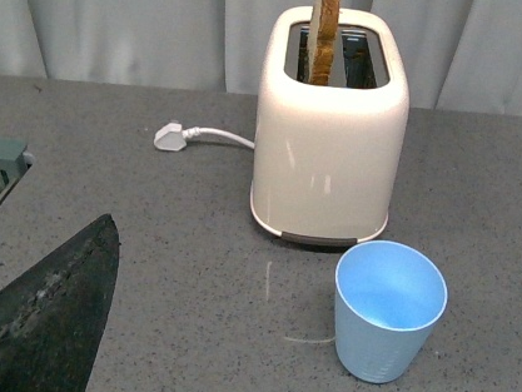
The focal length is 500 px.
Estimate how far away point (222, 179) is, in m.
0.561
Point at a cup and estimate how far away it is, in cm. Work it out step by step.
Pixel: (391, 288)
Endpoints: (390, 242), (390, 380)
Size in the image = 380 − 242 = 138 px
Actual size ≈ 9.8 cm
Distance = focal length × actual size / size in the image = 500 × 9.8 / 138 = 35.5 cm
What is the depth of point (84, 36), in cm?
71.7
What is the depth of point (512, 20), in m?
0.633
